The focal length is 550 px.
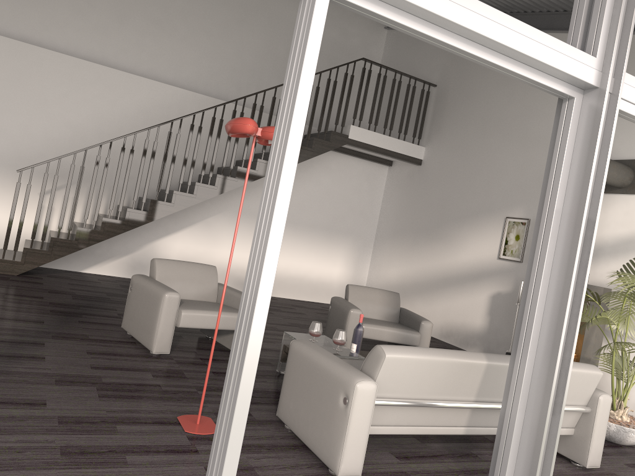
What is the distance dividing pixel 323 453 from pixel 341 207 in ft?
23.3

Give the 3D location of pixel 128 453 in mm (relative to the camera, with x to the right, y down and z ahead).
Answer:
(-922, 1155, 2682)

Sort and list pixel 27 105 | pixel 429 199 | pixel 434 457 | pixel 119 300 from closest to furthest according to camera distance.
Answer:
1. pixel 434 457
2. pixel 119 300
3. pixel 27 105
4. pixel 429 199

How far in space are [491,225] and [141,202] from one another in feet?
16.5

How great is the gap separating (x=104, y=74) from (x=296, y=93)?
22.4 feet

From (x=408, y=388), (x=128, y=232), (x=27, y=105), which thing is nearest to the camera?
(x=408, y=388)

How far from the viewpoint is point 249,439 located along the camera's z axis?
3.13m

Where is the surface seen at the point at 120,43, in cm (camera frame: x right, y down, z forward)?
(-321, -284, 897)

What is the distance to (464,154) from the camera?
8.48 metres

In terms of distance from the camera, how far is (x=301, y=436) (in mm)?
3166

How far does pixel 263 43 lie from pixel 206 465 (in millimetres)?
8584

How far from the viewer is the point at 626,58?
9.10ft

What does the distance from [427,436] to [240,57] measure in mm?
7810

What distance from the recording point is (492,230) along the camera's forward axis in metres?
7.68

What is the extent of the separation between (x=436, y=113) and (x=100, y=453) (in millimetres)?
7868

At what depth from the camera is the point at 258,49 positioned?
32.9 feet

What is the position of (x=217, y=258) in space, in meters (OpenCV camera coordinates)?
(-1.62, 0.67, 8.90)

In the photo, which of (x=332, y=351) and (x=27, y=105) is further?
(x=27, y=105)

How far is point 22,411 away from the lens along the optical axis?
2923mm

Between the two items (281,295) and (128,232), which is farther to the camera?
(281,295)

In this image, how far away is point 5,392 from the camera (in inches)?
123

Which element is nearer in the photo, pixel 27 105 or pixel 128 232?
pixel 27 105

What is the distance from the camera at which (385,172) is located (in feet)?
33.6
